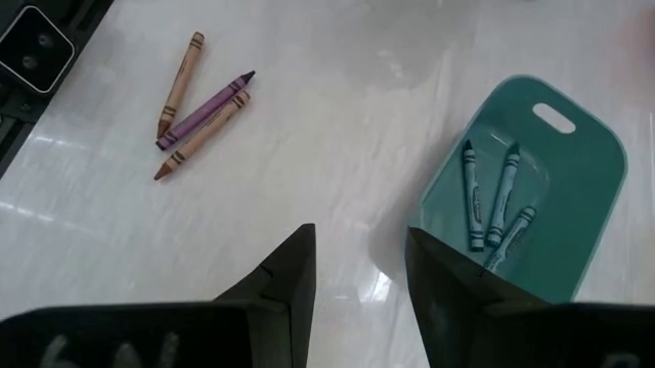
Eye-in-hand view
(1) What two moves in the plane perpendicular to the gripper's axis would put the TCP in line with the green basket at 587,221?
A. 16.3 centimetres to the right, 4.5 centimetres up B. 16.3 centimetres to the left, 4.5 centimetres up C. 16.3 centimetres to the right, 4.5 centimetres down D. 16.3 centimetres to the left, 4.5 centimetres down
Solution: C. 16.3 centimetres to the right, 4.5 centimetres down
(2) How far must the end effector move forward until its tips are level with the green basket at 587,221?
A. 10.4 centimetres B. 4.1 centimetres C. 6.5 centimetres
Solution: A. 10.4 centimetres
